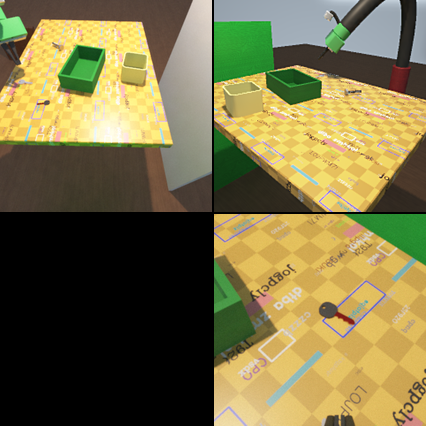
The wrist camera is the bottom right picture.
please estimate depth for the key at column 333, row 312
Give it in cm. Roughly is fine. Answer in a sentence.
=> That's 28 centimetres.
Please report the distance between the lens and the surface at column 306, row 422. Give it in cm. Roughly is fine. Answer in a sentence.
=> It's 23 centimetres away.
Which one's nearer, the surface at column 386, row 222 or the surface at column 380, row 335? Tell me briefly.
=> Going with the surface at column 380, row 335.
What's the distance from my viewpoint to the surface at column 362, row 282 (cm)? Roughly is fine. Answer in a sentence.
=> The depth is 30 centimetres.
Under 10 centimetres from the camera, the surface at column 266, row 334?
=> no
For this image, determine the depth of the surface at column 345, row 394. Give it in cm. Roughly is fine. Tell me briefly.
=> 24 centimetres from the camera.
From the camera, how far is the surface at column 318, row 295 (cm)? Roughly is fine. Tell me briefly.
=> Roughly 29 centimetres from the viewpoint.
